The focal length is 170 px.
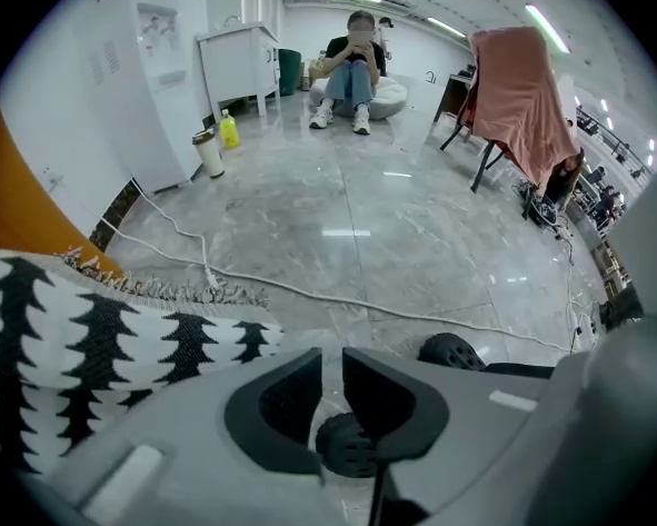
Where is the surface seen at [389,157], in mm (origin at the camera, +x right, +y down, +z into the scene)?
(326, -580, 802)

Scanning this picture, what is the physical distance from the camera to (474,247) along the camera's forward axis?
1.650 ft

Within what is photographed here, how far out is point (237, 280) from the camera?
36.6 centimetres

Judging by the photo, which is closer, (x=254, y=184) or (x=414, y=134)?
(x=254, y=184)

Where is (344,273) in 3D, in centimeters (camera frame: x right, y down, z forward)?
(3.7, 2.4, 40.1)

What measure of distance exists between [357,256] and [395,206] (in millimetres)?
281

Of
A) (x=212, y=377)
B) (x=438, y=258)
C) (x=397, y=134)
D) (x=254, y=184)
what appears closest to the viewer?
(x=212, y=377)

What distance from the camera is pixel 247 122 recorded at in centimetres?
108.6

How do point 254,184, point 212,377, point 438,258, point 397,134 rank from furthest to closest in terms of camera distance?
point 397,134 → point 254,184 → point 438,258 → point 212,377

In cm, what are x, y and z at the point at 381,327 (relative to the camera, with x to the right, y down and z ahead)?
(11.5, 14.0, 33.9)

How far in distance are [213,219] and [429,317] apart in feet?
2.179

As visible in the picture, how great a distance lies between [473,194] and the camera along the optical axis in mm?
732

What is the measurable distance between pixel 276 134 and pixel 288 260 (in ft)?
3.163

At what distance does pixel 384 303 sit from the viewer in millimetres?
369

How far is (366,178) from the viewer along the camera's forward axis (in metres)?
0.645

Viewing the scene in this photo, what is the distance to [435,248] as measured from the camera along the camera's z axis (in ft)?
1.558

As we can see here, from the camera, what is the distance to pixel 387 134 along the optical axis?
42.11 inches

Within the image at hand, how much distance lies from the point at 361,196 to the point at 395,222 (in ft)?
0.515

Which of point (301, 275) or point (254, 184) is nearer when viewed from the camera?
point (301, 275)

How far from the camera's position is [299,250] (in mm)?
425

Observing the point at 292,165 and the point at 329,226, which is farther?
the point at 292,165

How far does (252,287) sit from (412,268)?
0.407 m

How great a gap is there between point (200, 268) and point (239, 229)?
14.9cm
